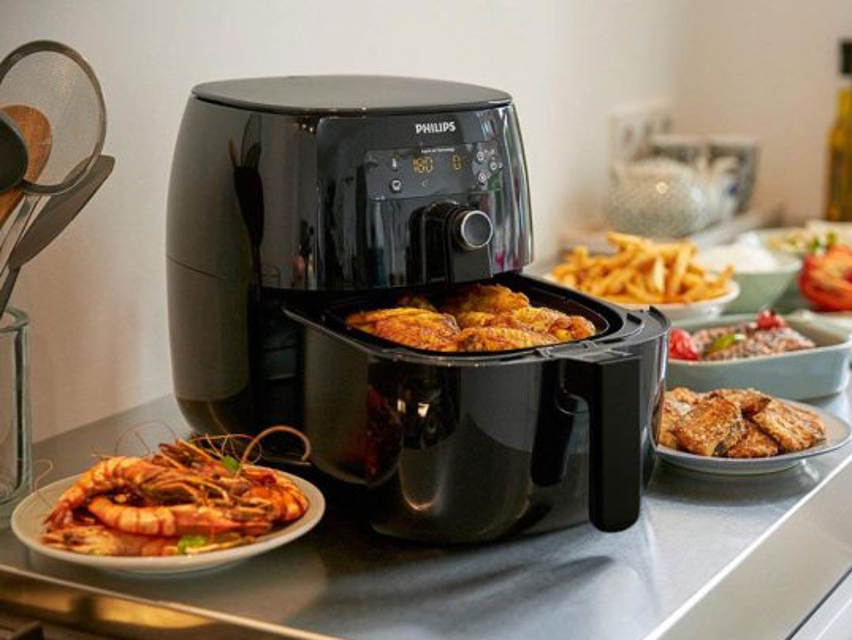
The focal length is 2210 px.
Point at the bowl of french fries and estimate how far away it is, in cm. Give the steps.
Pixel: (650, 278)
Edges: (559, 263), (738, 292)
Apparent span = √((738 - 559)² + (292 - 263)²) = 181 px
True span ≈ 18.9 cm
Depth = focal length × true span / apparent span = 2210 × 18.9 / 181 = 230.8 cm
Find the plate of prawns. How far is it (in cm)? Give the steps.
Pixel: (170, 509)
Edges: (11, 525), (322, 496)
Apparent span = √((322 - 11)² + (525 - 496)²) = 312 px
True span ≈ 23.0 cm
Depth = focal length × true span / apparent span = 2210 × 23.0 / 312 = 162.9 cm
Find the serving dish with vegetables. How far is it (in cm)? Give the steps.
Pixel: (759, 355)
Edges: (669, 349), (848, 360)
Apparent span = √((848 - 669)² + (360 - 349)²) = 179 px
True span ≈ 17.0 cm
Depth = focal length × true span / apparent span = 2210 × 17.0 / 179 = 209.9 cm
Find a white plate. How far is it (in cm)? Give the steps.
Pixel: (189, 563)
Edges: (15, 534), (319, 521)
Apparent span = √((319 - 15)² + (534 - 521)²) = 304 px
True span ≈ 22.6 cm
Depth = focal length × true span / apparent span = 2210 × 22.6 / 304 = 164.3 cm
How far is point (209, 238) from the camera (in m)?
1.784
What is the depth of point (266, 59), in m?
2.180
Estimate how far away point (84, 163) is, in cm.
171.6
